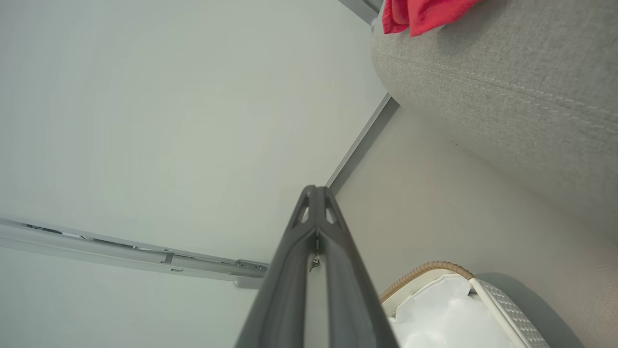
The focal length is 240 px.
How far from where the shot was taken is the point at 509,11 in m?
0.168

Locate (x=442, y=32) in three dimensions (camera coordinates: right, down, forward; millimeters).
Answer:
(133, -160, 232)

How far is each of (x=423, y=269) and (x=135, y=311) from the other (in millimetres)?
808

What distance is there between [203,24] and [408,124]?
0.630 meters

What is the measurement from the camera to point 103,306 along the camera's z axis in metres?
0.658

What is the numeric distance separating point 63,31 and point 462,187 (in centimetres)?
96.2

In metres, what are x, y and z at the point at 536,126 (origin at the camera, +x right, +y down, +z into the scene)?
(0.167, -0.048, 0.168)

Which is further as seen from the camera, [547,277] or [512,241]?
[512,241]

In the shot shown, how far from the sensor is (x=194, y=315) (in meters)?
0.770

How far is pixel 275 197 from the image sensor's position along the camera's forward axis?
35.89 inches

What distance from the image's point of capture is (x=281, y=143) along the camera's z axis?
78.5 cm

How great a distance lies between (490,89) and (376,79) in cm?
59.3

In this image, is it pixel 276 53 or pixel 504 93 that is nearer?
pixel 504 93

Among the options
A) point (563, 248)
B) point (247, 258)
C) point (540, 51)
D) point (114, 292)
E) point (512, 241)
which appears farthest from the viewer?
point (247, 258)

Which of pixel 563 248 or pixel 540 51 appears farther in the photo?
pixel 563 248

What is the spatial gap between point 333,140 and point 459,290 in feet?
1.871

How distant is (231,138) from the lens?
29.16 inches

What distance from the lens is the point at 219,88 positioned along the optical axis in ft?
2.134

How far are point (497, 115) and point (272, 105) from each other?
608 millimetres

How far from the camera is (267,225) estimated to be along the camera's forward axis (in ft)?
3.251

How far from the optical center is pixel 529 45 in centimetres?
15.7

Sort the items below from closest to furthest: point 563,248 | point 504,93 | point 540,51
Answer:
1. point 540,51
2. point 504,93
3. point 563,248

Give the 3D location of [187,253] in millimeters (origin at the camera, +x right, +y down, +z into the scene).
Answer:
(-510, 257, 985)
